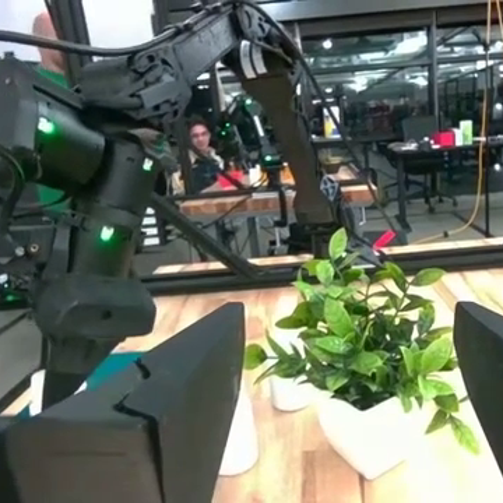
(1) Camera view: the white pot @ <373, 435> left or right of the gripper?
Solution: right
(2) How far are the fingers' ends from the plant? Answer in cm. Number only.
Solution: 19.8
(3) To center the gripper's aim on the white pot @ <373, 435>, which vertical direction in the camera picture?
Solution: down
(4) How far is the white pot @ <373, 435> in front of your fingers, counting only the direction they point? Answer in cm. Number only.
Solution: 15.6
